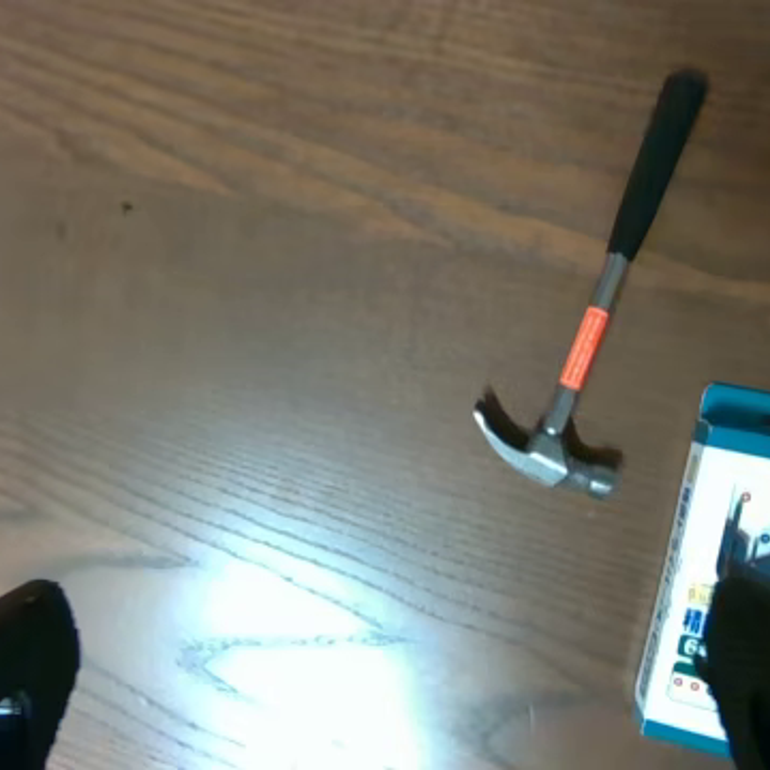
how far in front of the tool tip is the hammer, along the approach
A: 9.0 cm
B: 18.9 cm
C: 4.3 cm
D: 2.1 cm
B

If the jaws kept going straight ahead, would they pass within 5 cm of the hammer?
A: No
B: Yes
A

